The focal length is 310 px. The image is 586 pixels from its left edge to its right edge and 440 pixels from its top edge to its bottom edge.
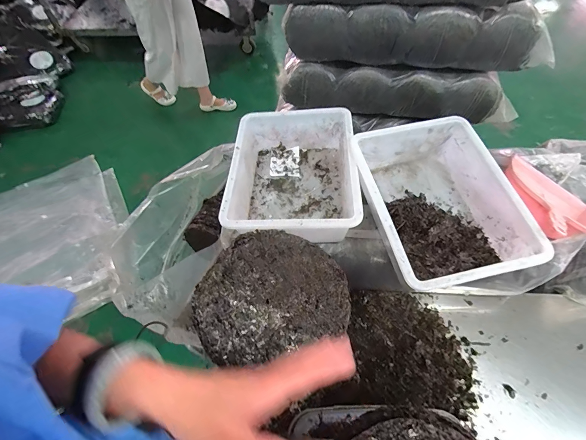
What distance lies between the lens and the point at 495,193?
0.647 meters

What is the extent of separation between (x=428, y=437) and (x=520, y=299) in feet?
2.110

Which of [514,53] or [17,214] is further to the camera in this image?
[17,214]

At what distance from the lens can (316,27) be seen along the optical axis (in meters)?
1.048

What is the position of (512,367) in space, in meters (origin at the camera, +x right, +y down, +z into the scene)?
(0.501, 0.337, 0.704)

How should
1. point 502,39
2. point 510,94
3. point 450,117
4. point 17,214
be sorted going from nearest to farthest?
point 450,117
point 502,39
point 17,214
point 510,94

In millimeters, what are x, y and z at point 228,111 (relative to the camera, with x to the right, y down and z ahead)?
(-472, -794, 2269)

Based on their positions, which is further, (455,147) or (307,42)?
(307,42)

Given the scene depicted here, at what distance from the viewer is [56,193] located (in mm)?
1894

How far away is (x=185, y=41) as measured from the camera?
1.900 m

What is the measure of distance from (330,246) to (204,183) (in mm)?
621

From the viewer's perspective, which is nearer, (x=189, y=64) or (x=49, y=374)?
(x=49, y=374)

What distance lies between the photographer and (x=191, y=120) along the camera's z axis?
7.413ft

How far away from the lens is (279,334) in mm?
396

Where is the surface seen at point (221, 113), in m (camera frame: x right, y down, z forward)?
(-0.525, -0.780, 2.264)

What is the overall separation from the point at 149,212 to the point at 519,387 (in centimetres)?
116.7

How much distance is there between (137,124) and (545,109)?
9.323 feet

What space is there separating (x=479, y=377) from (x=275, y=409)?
2.123 feet

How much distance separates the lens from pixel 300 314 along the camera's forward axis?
15.87 inches

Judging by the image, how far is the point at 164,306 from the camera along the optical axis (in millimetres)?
764

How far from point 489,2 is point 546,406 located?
3.594ft

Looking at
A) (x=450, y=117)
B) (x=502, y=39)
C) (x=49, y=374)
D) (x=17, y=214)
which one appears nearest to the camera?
(x=49, y=374)

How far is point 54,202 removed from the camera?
6.054ft
